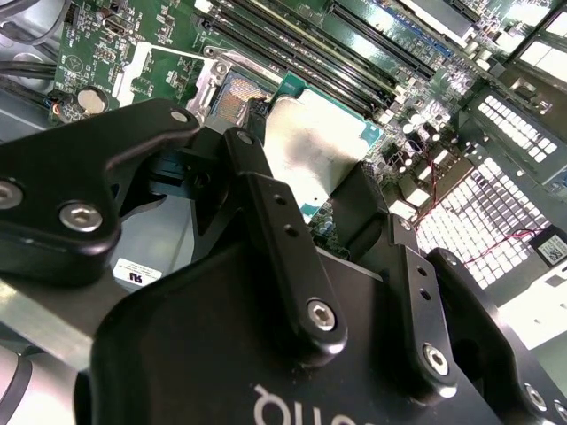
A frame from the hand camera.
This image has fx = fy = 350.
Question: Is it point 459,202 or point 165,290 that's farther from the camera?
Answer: My answer is point 459,202.

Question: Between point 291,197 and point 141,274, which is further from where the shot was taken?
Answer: Point 141,274 is further.

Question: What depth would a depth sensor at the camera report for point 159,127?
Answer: I'd say 9.8 centimeters.

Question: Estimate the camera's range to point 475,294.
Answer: 11.1 centimeters, roughly.

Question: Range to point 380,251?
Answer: I'd estimate 11.7 centimeters.

